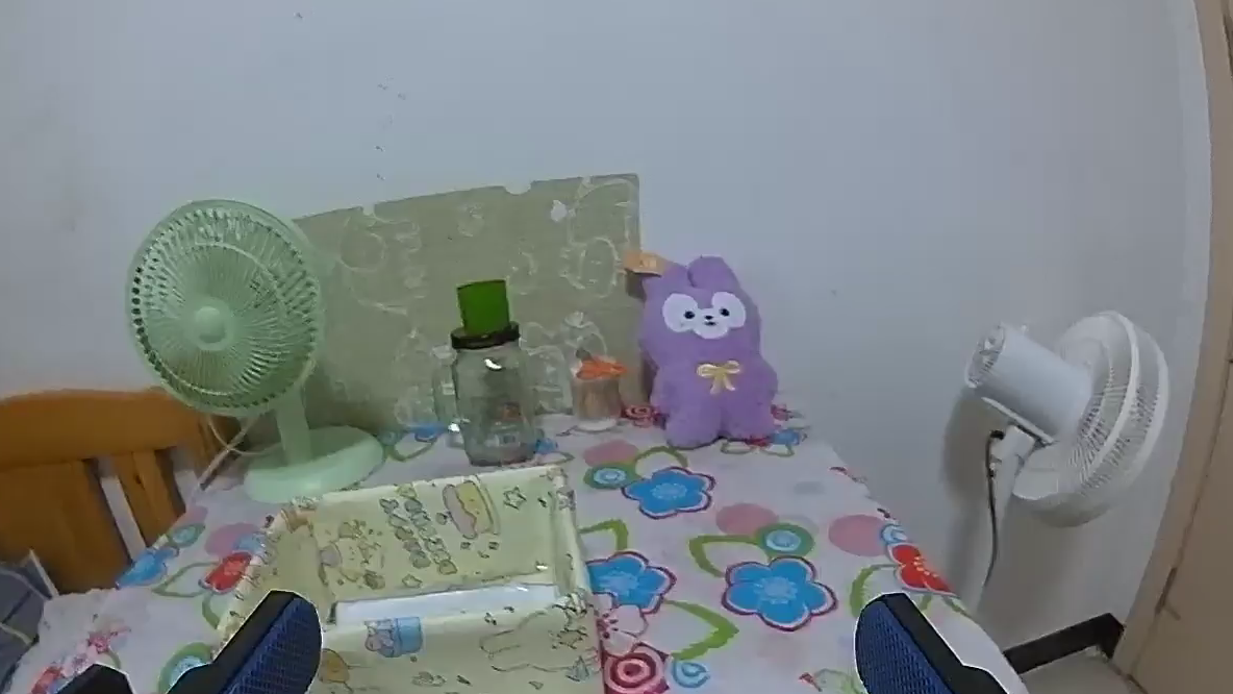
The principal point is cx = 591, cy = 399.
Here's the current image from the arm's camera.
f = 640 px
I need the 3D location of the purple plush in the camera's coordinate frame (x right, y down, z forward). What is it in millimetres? (117, -90, 661)
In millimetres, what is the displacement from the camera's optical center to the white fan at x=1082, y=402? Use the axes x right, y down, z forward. (596, -13, 607)
